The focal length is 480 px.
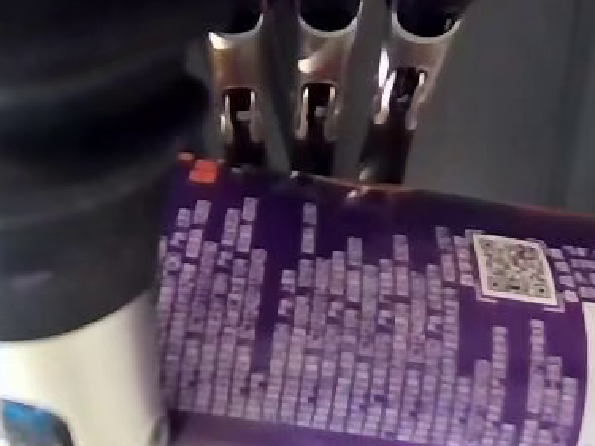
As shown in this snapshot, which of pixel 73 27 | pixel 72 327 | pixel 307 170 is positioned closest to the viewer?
pixel 73 27

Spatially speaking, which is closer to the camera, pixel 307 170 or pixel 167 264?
pixel 167 264

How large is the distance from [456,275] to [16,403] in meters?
0.09

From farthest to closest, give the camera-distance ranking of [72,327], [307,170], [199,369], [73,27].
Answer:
[307,170], [199,369], [72,327], [73,27]

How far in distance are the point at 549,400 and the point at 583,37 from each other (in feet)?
1.60

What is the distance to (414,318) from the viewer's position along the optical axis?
0.10 meters

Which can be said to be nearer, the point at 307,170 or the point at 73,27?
the point at 73,27

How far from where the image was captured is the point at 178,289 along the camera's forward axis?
94 millimetres

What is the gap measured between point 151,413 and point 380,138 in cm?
8.0

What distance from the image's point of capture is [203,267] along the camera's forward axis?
96 mm

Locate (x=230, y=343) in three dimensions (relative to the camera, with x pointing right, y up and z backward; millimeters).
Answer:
(-13, -23, -93)

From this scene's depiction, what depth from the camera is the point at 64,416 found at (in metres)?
0.07

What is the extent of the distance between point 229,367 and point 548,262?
0.07 meters

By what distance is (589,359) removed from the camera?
0.337ft

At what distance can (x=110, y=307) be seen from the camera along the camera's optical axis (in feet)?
0.20

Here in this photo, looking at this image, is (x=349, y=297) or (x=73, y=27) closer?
(x=73, y=27)

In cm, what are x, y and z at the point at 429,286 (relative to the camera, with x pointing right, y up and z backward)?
(2.7, -1.3, -10.4)

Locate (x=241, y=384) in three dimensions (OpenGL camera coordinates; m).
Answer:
(-0.011, -0.031, -0.092)

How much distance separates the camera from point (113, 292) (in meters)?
0.06

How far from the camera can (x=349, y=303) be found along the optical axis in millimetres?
99

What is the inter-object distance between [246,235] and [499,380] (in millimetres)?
56

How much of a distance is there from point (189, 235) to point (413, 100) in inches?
2.35

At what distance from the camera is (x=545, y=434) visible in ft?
0.33
